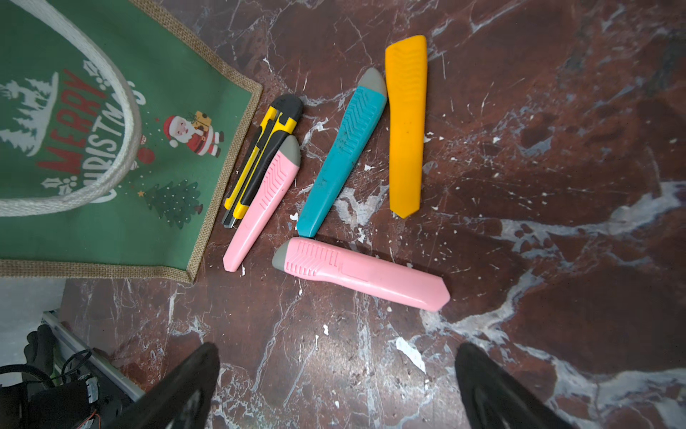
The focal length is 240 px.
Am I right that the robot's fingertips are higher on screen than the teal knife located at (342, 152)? no
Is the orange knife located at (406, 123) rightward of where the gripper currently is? yes
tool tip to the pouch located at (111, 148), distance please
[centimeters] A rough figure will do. 27
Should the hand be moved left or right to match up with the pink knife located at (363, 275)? right
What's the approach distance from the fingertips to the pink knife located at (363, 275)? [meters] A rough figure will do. 0.09
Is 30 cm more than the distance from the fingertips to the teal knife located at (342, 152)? yes
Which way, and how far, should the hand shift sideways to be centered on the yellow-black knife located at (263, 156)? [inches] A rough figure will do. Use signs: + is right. -3
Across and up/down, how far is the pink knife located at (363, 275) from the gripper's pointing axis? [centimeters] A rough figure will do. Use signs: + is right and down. (2, 4)
